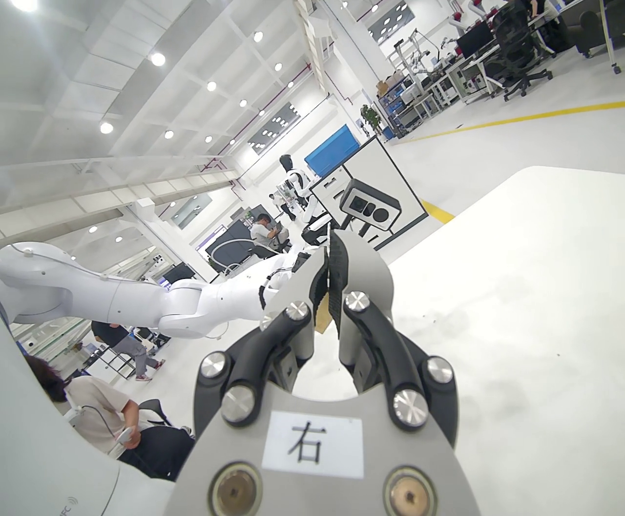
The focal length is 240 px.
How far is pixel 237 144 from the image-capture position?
653.8 cm

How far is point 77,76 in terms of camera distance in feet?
8.651

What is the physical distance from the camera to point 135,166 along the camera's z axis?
16.133ft

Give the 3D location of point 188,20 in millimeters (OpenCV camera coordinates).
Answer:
(-1794, -3171, 3095)

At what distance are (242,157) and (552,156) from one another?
21.357 ft

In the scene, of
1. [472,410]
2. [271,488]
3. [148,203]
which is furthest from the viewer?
[148,203]

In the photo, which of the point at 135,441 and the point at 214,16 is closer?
the point at 135,441

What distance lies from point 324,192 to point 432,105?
16.629 ft

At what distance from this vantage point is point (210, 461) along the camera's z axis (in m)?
0.047

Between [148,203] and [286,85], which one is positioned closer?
[148,203]

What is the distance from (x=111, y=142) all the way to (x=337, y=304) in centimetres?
560.1

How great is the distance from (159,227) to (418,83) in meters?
6.615

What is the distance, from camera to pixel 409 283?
46.5cm

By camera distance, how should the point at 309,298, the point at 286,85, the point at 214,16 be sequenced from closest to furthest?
the point at 309,298 < the point at 214,16 < the point at 286,85

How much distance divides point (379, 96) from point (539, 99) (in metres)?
3.496

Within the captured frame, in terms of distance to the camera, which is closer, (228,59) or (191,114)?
(228,59)

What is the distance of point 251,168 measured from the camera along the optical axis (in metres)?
6.280

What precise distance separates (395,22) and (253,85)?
12.719 ft

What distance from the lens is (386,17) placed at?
556.2cm

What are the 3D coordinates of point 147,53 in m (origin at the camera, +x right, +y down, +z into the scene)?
(-2.387, -2.714, 3.095)

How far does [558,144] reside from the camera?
171.6 cm

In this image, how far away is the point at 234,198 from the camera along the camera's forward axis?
623.5 cm

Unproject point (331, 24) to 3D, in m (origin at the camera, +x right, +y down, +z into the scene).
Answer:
(0.357, -4.647, 4.768)
